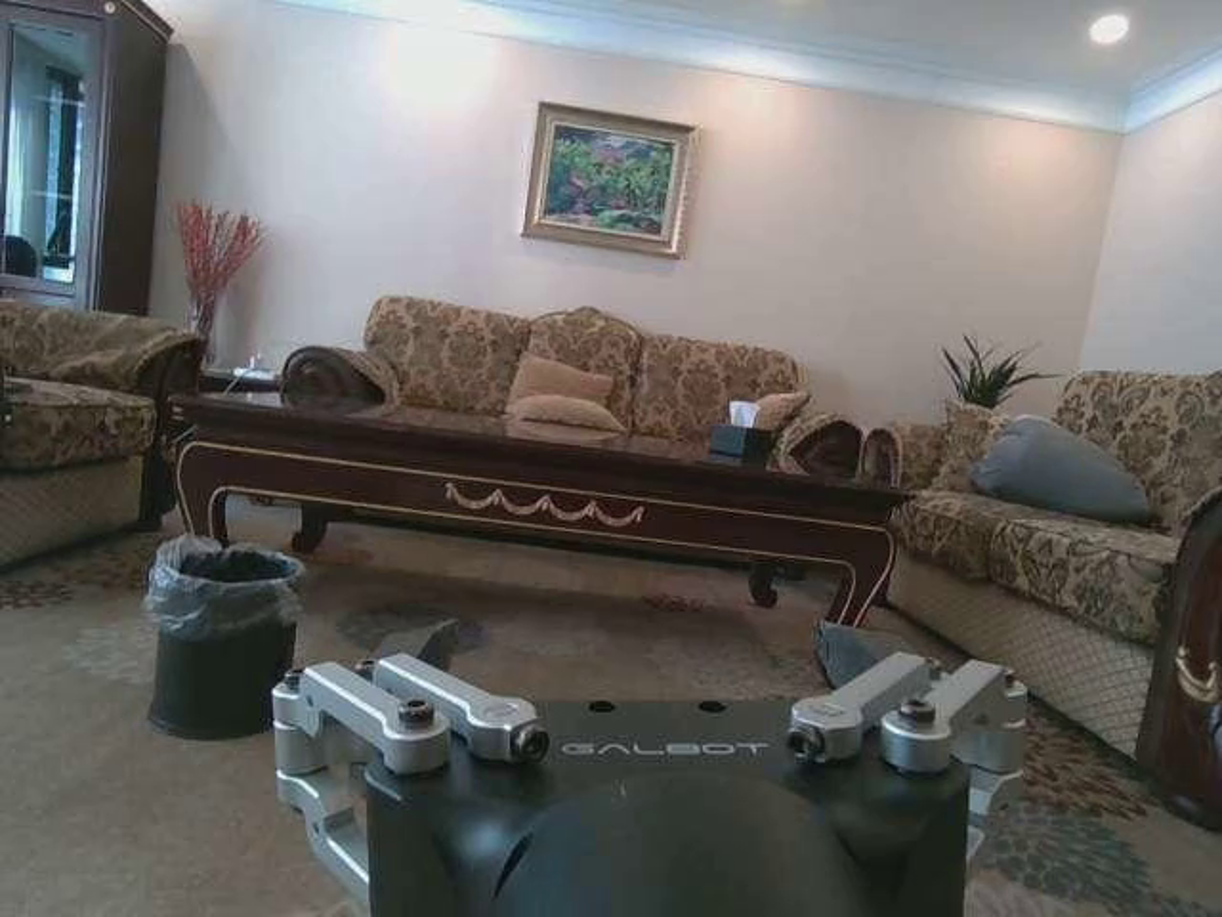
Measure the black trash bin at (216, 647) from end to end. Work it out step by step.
True size ≈ 33.7 cm
Opposite edges: (205, 738), (229, 548)
Size in pixels = √((229 - 205)² + (738 - 548)²) = 192 px
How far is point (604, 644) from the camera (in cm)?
191.8
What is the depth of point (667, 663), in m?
1.831
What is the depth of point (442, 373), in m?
3.456
